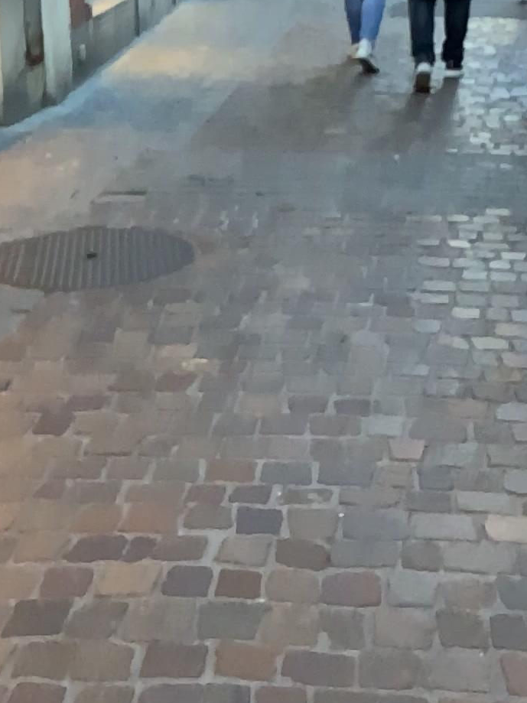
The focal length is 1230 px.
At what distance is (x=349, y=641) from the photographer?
210cm

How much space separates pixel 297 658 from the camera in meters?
2.06

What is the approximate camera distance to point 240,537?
94.8 inches

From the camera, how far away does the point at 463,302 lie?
3574 mm

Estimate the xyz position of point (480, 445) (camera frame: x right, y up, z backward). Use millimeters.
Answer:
(480, -206, -2747)

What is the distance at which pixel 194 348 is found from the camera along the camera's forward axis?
3.28 meters

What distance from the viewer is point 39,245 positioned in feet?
13.8

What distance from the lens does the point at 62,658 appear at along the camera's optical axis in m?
2.07

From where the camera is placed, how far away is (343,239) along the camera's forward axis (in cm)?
421

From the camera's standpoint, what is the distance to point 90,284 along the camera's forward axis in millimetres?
3794

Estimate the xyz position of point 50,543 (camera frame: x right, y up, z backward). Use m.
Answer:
(-0.40, -0.36, -2.41)
